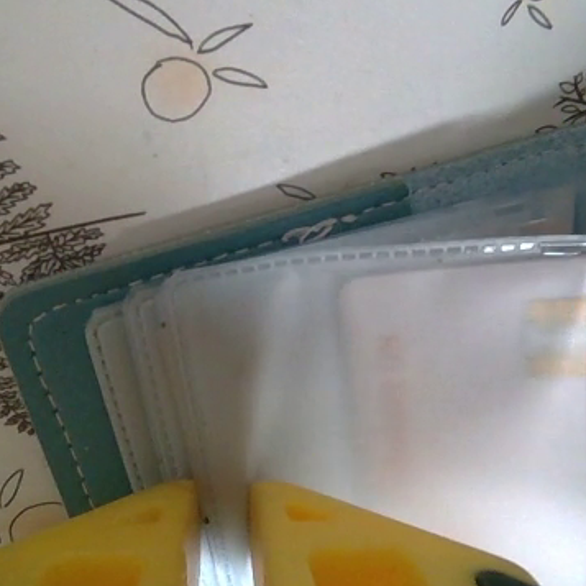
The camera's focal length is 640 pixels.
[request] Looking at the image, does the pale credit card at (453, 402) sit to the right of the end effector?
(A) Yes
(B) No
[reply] A
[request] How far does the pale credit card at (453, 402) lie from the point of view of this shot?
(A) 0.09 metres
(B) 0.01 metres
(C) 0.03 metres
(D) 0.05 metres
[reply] A
